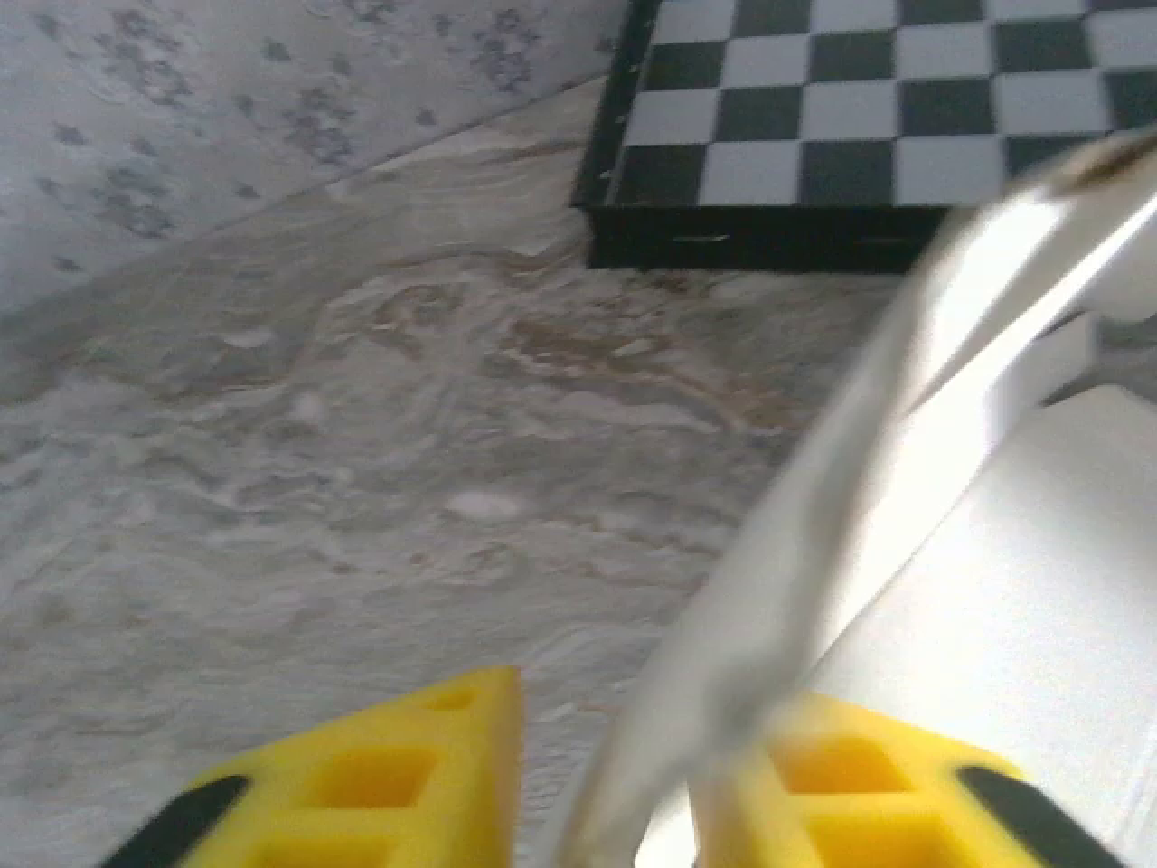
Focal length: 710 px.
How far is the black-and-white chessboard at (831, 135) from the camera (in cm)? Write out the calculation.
Actual size ≈ 21.3 cm
Endpoints: (593, 135), (1103, 135)
Size in pixels = 1103 - 593 = 510 px
Depth = focal length * actual size / size in pixels = 710 * 21.3 / 510 = 29.7 cm
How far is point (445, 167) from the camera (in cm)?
41.8
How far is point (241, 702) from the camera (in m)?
0.274
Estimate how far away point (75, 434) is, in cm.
36.7
